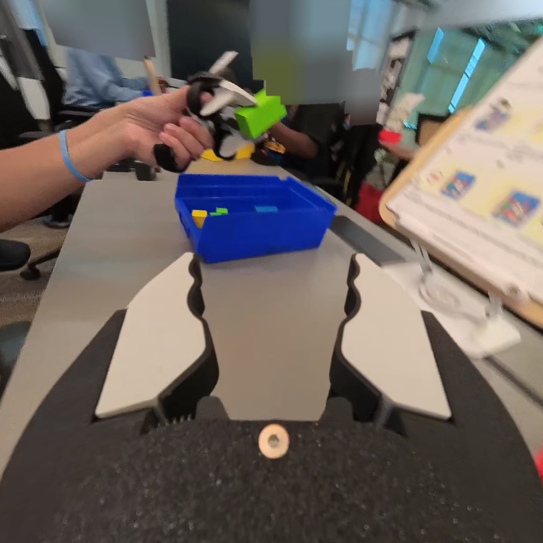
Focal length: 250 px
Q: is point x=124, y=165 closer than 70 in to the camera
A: yes
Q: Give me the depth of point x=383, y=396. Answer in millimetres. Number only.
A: 61
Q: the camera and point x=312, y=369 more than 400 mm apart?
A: no
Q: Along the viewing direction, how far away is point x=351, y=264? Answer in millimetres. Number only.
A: 117
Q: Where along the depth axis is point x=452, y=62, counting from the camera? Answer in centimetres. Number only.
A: 480.9
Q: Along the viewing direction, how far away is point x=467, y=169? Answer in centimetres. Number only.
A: 38.1
